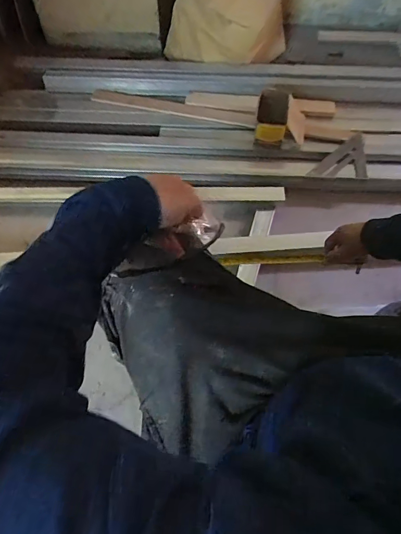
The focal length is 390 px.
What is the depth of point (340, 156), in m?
1.08
